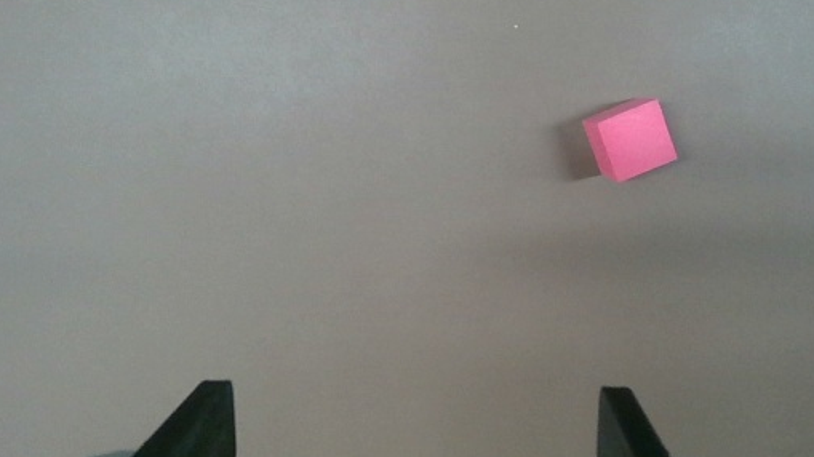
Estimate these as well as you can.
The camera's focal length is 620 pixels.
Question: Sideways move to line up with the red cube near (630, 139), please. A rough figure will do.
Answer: 7in to the right.

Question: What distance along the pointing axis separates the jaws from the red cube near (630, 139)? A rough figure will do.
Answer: 16in.

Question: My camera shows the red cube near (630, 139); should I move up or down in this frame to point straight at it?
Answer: Up.

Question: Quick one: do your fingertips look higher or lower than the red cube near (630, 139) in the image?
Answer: Lower.

